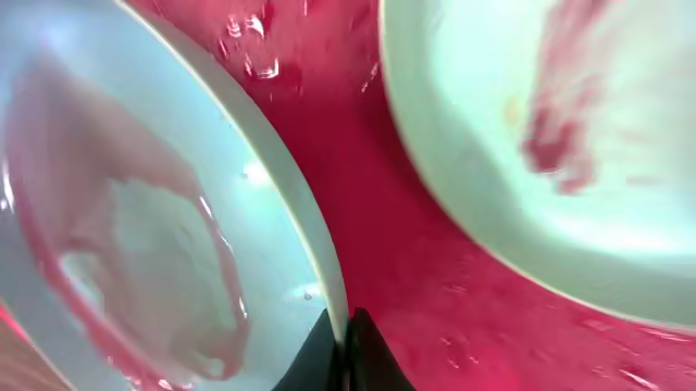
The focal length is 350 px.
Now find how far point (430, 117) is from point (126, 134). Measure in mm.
Approx. 105 mm.
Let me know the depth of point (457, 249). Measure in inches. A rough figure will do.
Approx. 6 in.
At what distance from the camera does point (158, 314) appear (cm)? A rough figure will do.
Approx. 13 cm.
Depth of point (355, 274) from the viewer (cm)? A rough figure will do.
Approx. 16 cm.
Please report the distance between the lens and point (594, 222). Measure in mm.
Approx. 127 mm.
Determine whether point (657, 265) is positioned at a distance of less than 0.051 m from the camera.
No.
